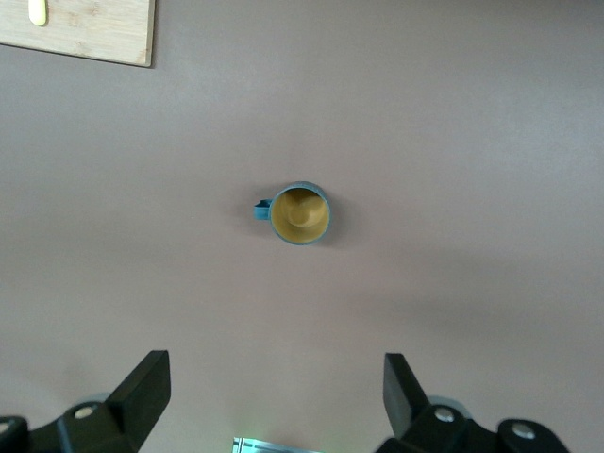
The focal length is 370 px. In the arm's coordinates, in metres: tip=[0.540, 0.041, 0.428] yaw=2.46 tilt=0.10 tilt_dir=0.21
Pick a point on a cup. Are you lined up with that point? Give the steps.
Cup: pixel (298, 212)
Spot straight below the gripper: (312, 213)
Offset right in the image ~ -0.021 m
Offset up in the image ~ 0.001 m
Image right, in the arm's axes = (cos(yaw), sin(yaw)) = (cos(2.46), sin(2.46)) = (-0.777, 0.630)
Image up, in the arm's axes = (-sin(yaw), cos(yaw)) = (-0.630, -0.777)
Move = offset right * image right + offset up * image up = -0.021 * (-0.777, 0.630) + 0.001 * (-0.630, -0.777) = (0.016, -0.014) m
Target = tip + move = (0.540, 0.041) + (0.016, -0.014) = (0.556, 0.027) m
Distance to move = sqrt(0.016**2 + (-0.014)**2) = 0.021 m
Lined up (within 0.02 m)? 0.021 >= 0.02, so no
